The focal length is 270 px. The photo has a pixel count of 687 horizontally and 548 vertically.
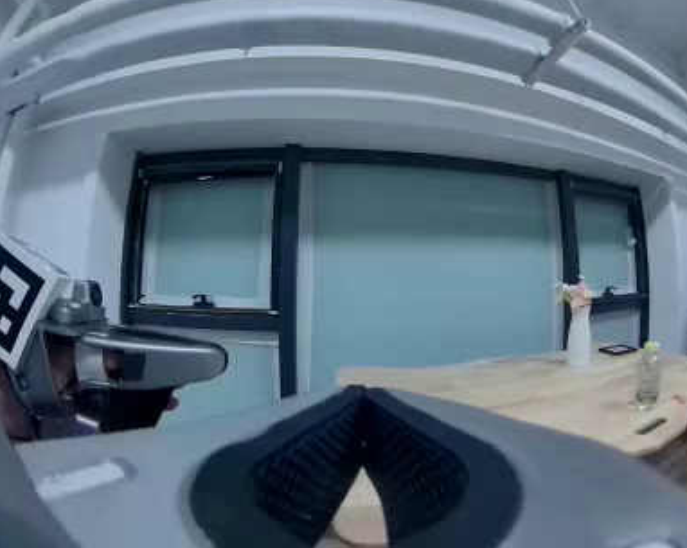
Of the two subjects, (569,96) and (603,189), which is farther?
(603,189)

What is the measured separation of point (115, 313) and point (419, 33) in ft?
6.457

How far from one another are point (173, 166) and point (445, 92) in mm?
1500

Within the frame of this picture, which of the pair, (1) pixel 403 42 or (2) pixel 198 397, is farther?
(2) pixel 198 397

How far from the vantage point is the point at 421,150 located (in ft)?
4.616

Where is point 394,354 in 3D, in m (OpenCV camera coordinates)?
(0.280, 0.450, 1.467)

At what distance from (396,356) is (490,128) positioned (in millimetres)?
1317

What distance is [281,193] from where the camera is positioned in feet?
4.473

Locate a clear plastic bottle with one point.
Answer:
[648,374]

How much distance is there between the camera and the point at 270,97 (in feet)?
3.579

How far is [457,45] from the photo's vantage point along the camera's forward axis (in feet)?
2.759

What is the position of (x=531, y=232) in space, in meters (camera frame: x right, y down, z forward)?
(1.234, -0.260, 1.554)

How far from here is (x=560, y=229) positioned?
5.037 ft

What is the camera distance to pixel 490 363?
1075 mm

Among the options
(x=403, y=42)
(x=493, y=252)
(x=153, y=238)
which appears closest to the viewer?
(x=403, y=42)

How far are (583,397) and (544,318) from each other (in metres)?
1.121

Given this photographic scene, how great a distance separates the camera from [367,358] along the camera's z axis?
1.458m

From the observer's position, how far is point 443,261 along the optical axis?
1502 mm
